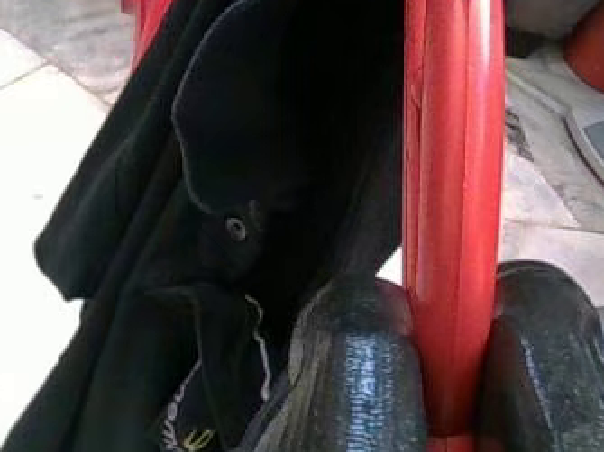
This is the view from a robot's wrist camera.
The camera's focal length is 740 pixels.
- Give the depth of the spot at column 406, row 425 relative to the camera. [cm] No need to be exact.
- 6 centimeters
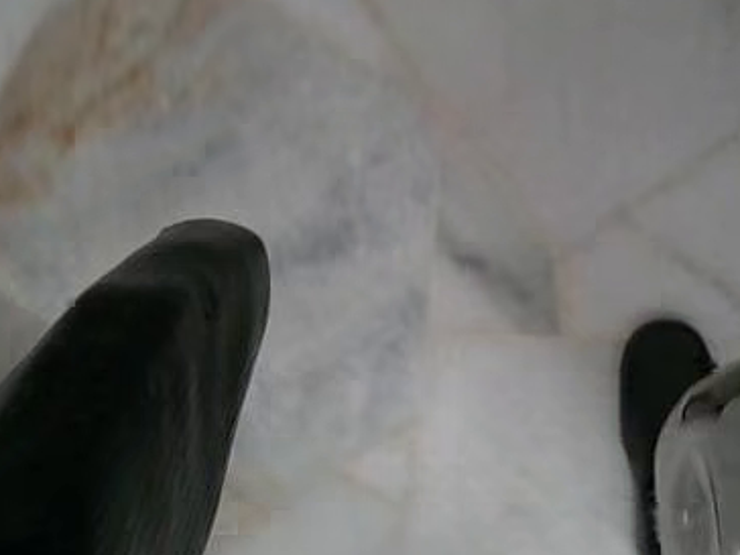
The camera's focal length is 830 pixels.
- Give the depth of the spot at column 513, row 102 relative to the camera. [cm] No need to be exact.
- 60 centimeters
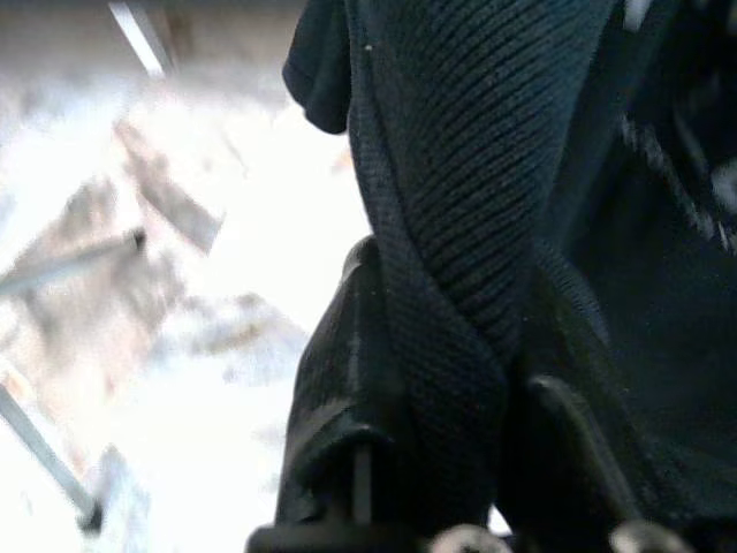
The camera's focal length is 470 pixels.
- Give the depth of the spot at column 183, row 122 relative to the camera. [cm] No need to be exact.
- 93 centimeters
